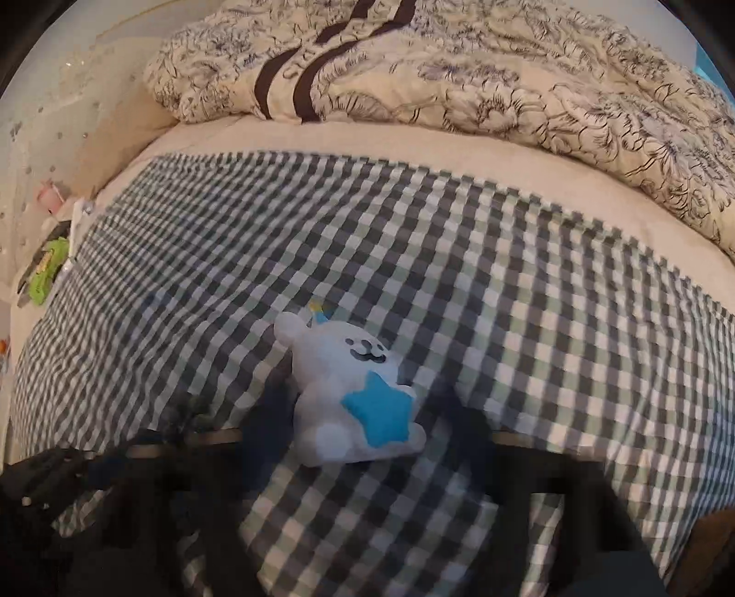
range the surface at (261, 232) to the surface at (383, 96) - 0.217 m
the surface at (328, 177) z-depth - 0.226 m
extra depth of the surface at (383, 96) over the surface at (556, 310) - 0.121 m
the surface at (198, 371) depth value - 0.146 m
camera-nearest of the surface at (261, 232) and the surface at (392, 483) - the surface at (392, 483)
